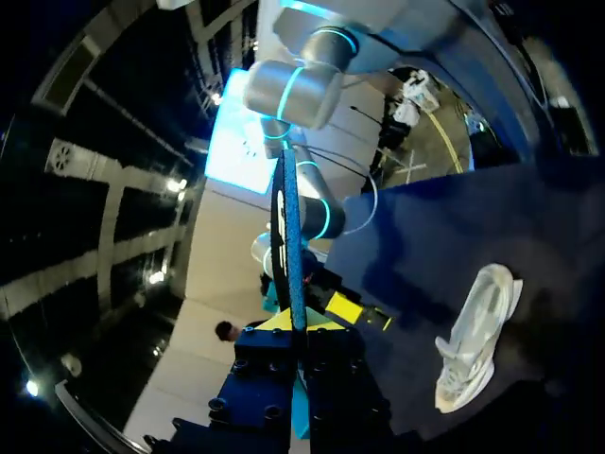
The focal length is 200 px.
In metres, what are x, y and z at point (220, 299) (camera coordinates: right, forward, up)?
(-1.125, 2.537, -0.949)

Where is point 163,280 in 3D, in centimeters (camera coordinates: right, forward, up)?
(-417.7, 488.8, -147.6)

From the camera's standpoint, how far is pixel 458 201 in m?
0.391

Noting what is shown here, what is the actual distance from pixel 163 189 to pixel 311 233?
16.889 ft

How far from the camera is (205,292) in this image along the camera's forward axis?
248.7 centimetres

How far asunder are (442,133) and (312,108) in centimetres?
174.9

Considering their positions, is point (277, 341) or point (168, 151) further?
point (168, 151)

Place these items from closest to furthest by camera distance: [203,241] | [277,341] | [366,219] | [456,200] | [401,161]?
[277,341] → [456,200] → [366,219] → [401,161] → [203,241]

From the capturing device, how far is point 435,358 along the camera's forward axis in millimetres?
300

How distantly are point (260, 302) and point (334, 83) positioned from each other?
271.0 cm

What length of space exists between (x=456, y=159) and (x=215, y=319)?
10.790ft

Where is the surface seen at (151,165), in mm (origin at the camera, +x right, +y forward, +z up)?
(-3371, 3407, 1505)

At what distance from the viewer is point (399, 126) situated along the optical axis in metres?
1.884

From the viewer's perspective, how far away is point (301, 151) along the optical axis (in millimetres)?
594

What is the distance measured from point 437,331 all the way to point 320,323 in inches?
16.59

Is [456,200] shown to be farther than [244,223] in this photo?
No

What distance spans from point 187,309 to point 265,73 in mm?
2964

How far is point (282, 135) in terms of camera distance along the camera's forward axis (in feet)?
1.743

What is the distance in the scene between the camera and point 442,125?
1.321 meters

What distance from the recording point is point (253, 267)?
2481 mm

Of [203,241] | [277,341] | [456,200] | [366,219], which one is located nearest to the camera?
[277,341]

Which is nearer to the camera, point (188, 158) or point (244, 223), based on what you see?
point (244, 223)

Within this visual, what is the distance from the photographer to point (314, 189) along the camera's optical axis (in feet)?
1.721
